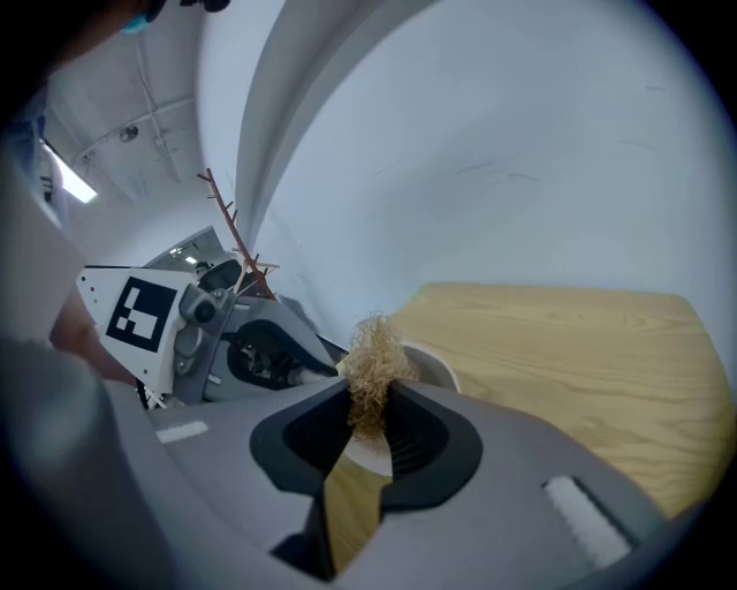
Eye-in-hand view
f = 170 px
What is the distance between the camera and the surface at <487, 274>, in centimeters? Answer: 34.2 cm.
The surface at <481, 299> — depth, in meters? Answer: 0.319 m.
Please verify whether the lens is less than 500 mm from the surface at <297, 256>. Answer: No.
